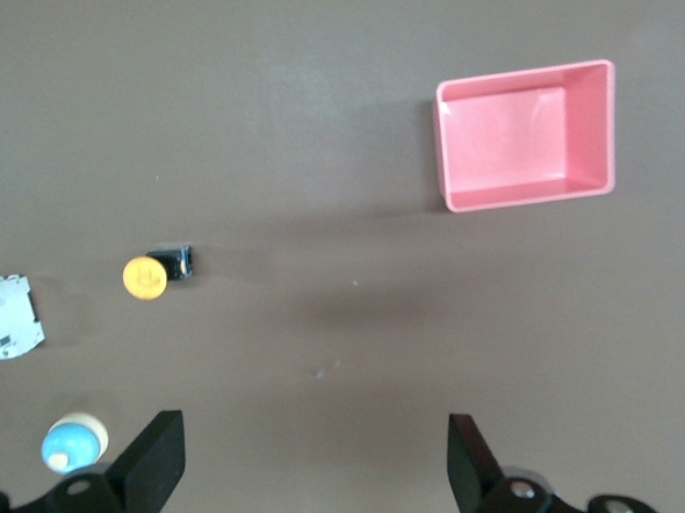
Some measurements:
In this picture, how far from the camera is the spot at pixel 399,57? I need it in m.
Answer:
0.429 m.
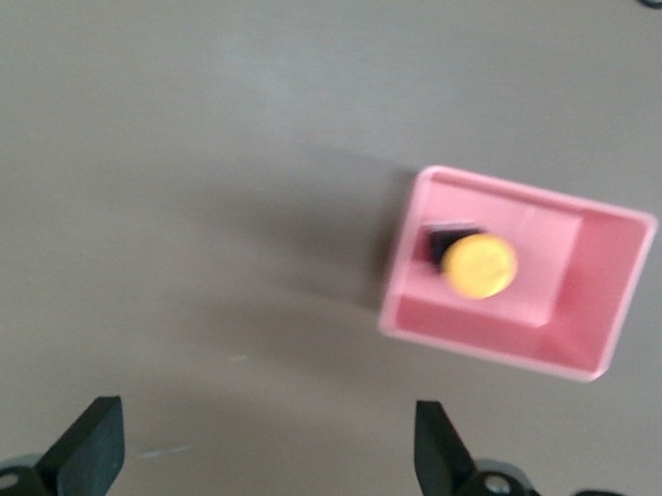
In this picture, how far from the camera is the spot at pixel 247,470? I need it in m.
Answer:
0.414 m.
